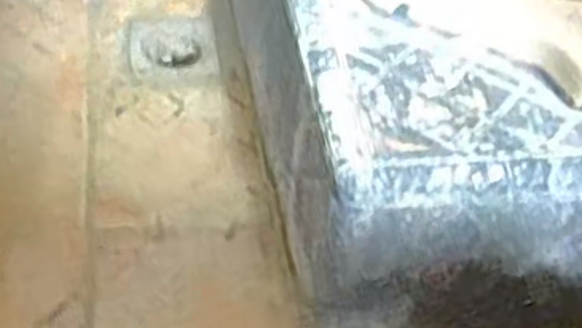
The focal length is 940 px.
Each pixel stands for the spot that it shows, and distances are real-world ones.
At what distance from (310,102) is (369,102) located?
0.161ft

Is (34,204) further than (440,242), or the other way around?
(34,204)

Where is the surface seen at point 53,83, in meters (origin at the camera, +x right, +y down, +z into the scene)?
(-0.252, -0.086, 0.976)

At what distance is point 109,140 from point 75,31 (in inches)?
7.18

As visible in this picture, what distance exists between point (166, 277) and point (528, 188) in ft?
1.036

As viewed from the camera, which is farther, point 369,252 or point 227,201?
point 227,201

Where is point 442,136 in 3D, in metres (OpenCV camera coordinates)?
(0.109, -0.021, 0.702)

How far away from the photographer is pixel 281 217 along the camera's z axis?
0.881 meters

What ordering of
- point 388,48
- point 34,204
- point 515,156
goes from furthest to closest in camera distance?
1. point 34,204
2. point 388,48
3. point 515,156

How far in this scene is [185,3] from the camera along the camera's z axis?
3.598 feet

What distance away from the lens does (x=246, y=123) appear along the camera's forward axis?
0.966 metres

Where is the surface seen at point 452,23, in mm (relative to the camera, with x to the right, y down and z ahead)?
(129, -115, 780)

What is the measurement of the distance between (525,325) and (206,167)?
0.325m

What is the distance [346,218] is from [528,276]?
17.6 cm

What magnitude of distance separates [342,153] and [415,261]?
0.359ft

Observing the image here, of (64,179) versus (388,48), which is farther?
(64,179)

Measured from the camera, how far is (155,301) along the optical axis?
0.804 m

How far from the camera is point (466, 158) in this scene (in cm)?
69.1

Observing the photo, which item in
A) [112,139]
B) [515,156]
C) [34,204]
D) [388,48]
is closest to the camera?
[515,156]

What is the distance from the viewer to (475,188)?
2.263 ft

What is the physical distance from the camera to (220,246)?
0.855 meters

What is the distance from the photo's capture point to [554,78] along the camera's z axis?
74.9 centimetres

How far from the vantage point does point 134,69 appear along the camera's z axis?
1015 mm
